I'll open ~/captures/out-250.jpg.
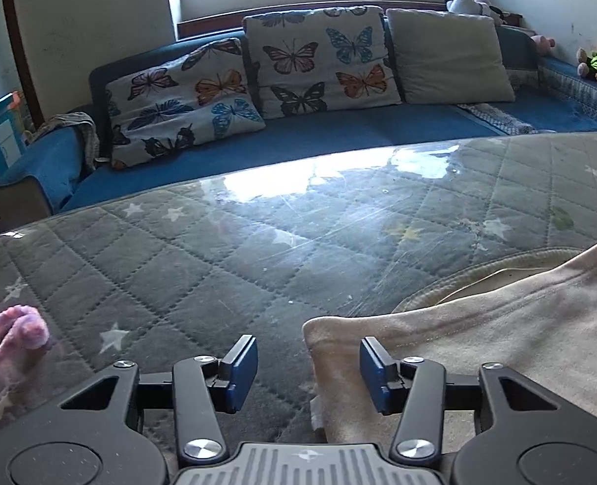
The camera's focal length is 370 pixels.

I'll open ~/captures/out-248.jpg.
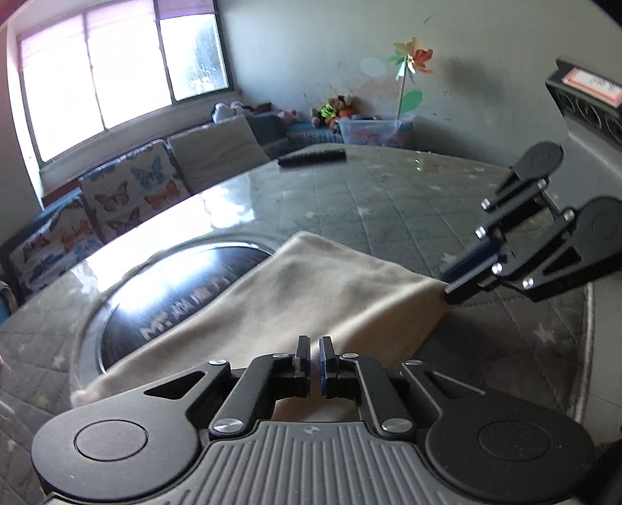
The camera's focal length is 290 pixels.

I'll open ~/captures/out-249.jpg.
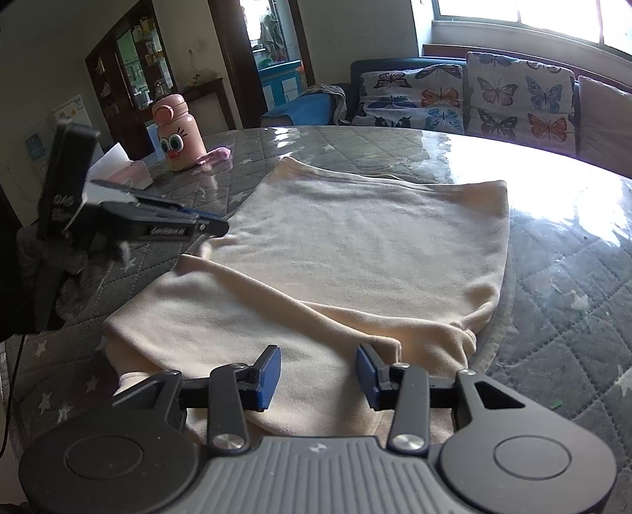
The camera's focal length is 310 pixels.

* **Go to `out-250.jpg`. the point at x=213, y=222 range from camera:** 29.0cm
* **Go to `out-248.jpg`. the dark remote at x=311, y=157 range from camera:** 63.6cm
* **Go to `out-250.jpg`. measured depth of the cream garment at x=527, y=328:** 17.4cm
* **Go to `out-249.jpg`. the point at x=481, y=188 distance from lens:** 27.0cm
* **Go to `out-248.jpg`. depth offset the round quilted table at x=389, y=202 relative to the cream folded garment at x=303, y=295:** 16.6cm
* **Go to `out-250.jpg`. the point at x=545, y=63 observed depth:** 148.2cm
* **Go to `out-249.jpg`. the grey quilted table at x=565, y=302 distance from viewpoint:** 16.8cm
